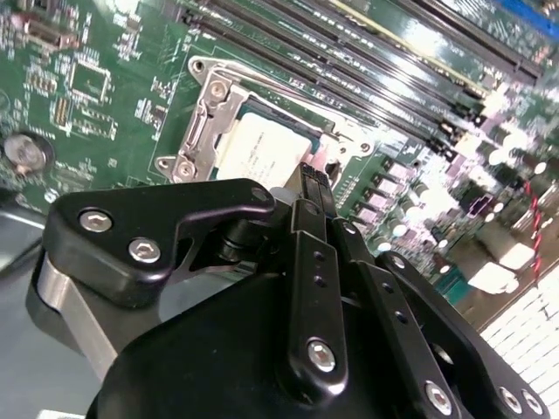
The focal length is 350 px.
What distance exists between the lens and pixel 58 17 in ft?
0.50

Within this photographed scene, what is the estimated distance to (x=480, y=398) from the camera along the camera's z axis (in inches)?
3.16

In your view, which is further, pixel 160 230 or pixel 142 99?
pixel 142 99

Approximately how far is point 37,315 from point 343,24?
0.509 ft

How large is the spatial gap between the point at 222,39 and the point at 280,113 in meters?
0.04

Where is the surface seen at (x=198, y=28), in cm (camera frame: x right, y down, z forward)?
(-3.6, -8.0, 15.3)

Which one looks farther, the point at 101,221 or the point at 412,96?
the point at 412,96

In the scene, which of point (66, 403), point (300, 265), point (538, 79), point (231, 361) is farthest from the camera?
point (538, 79)

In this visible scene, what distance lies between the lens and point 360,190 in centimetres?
20.0

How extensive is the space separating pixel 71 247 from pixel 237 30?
12.5cm

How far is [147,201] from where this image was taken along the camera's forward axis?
0.278 ft

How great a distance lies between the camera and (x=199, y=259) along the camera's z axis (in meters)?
0.11

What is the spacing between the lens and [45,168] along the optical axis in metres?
0.19

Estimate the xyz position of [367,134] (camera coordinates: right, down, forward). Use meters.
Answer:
(0.047, -0.038, 0.182)

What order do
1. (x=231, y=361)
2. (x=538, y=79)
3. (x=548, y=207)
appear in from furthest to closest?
(x=548, y=207), (x=538, y=79), (x=231, y=361)

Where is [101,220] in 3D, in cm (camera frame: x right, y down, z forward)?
(-3.8, 0.3, 7.3)

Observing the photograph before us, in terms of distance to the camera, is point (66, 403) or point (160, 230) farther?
point (66, 403)

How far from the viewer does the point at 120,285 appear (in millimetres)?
67

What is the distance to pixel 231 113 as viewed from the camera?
168mm

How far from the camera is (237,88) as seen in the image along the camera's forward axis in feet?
0.53

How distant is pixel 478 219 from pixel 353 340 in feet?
0.56

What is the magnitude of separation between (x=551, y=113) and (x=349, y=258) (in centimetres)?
15.5

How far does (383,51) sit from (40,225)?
210 mm
